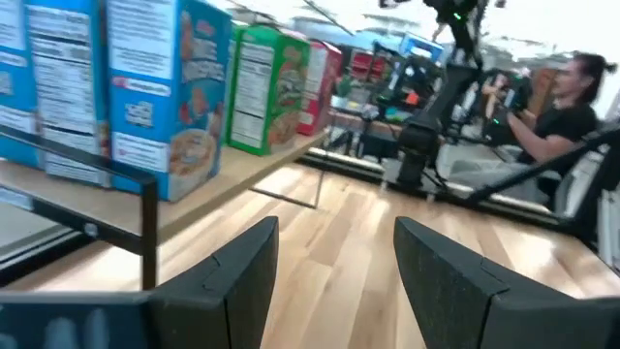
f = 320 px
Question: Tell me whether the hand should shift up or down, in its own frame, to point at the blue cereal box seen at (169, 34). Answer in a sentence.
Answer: For pointing at the blue cereal box seen at (169, 34), the required vertical shift in the gripper's own frame is up.

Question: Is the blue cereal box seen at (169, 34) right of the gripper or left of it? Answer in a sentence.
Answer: With respect to the fingers, the blue cereal box seen at (169, 34) is located on the left.

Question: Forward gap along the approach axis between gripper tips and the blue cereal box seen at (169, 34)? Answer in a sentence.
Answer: The forward distance from the fingertips along the gripper's axis to the blue cereal box seen at (169, 34) is 8.1 centimetres.

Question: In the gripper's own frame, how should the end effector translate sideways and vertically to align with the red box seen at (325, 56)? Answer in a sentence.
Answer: In the tool frame, pointing the fingers straight at the red box seen at (325, 56) calls for a shift of 0.7 centimetres right and 6.4 centimetres up.

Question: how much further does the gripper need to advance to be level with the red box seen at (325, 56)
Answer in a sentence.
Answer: The remaining forward travel before the fingers are even with the red box seen at (325, 56) is 34.3 centimetres.

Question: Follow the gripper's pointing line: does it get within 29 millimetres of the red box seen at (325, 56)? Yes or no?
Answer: no

